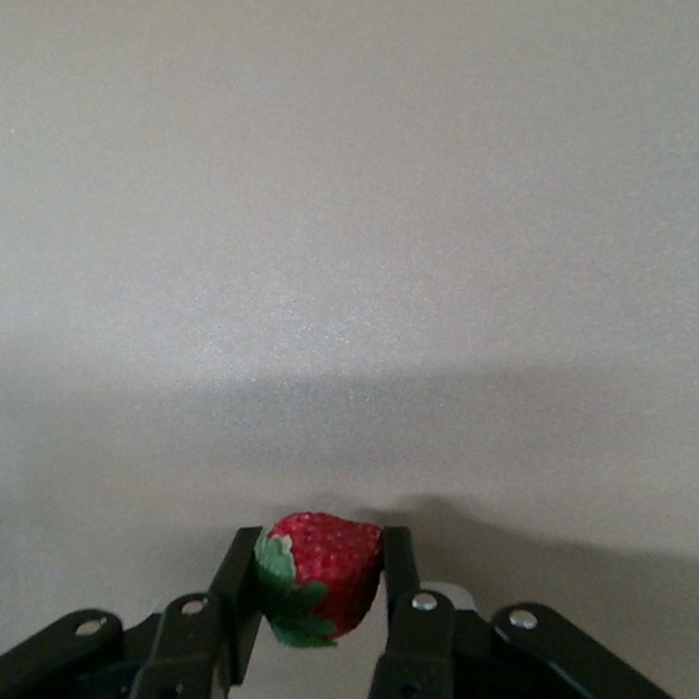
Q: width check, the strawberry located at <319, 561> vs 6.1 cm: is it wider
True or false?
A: false
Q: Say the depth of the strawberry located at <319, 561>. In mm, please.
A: 127 mm
